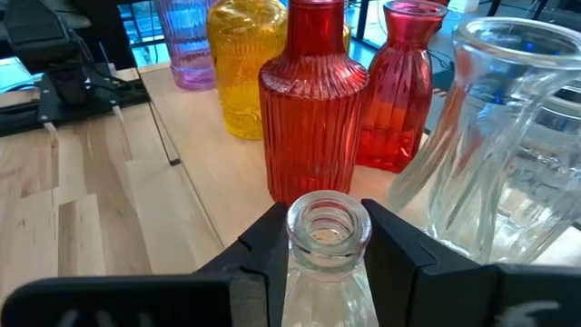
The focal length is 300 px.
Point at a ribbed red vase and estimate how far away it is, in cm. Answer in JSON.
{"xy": [314, 104], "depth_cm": 14.4}
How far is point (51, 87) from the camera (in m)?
0.572
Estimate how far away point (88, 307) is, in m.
0.036
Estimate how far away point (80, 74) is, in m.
0.511
